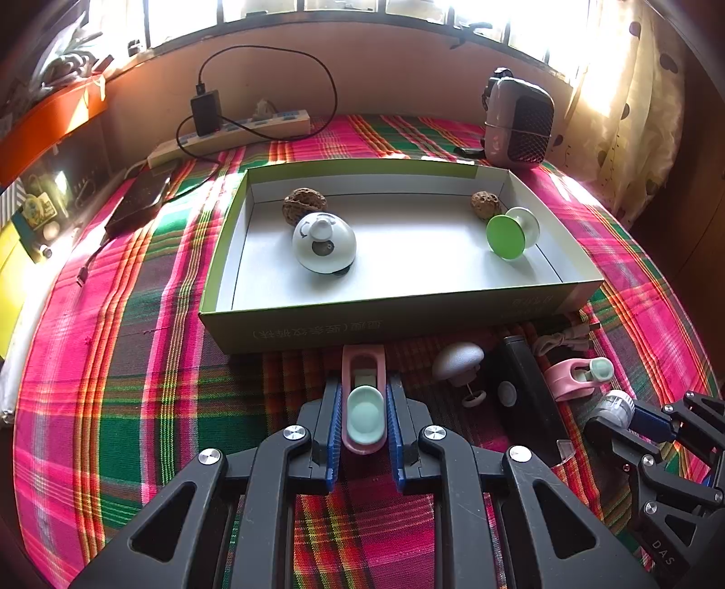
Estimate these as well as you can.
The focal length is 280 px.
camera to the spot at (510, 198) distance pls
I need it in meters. around 0.227 meters
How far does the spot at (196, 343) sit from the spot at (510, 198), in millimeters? around 282 millimeters
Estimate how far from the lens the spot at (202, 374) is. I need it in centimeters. around 12.6 centimeters
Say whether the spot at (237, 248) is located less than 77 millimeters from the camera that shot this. no
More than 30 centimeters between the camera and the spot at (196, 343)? no
